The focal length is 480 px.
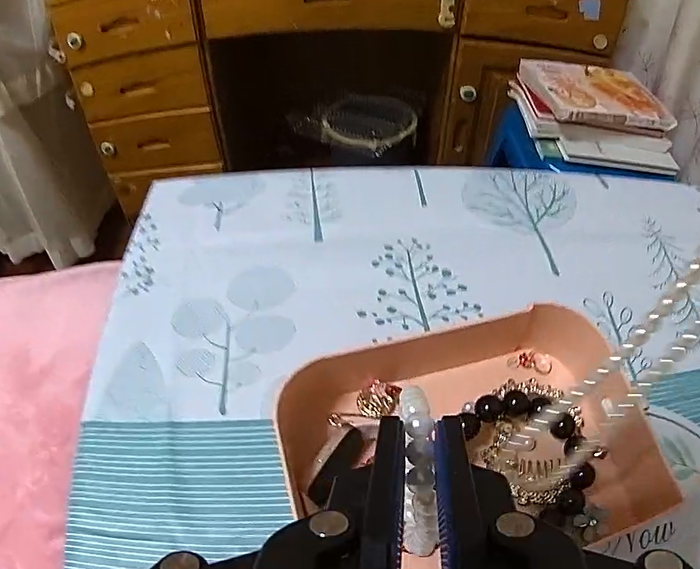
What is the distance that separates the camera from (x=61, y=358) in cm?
42.9

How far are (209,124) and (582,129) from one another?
754 mm

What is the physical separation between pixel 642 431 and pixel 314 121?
3.619 feet

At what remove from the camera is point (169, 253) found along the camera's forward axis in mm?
338

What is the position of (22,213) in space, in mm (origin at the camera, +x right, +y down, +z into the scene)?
(-859, -194, 1024)

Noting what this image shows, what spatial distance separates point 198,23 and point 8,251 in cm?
84.7

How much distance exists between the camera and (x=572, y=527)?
200mm

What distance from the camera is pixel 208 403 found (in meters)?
0.266

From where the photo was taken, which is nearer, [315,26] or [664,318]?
[664,318]

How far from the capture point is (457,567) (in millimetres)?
69

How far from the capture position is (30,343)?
443 mm

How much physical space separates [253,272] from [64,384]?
0.259m

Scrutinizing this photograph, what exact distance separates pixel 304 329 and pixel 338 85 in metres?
1.074

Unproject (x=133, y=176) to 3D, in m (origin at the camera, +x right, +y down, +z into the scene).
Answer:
(-0.545, -0.270, 1.090)

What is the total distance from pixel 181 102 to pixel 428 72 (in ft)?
2.004

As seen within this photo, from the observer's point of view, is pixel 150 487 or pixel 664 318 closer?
pixel 150 487

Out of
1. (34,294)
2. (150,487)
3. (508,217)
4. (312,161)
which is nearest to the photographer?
(150,487)

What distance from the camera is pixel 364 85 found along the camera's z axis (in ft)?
3.976

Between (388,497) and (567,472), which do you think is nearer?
(388,497)

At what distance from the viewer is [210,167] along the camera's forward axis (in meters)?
1.080

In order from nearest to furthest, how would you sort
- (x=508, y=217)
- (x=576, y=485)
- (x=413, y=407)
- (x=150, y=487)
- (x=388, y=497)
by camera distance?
1. (x=388, y=497)
2. (x=413, y=407)
3. (x=576, y=485)
4. (x=150, y=487)
5. (x=508, y=217)

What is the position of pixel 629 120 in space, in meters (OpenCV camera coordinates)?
(0.435, -0.272, 0.637)

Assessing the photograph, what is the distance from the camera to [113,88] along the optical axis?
89.0 centimetres
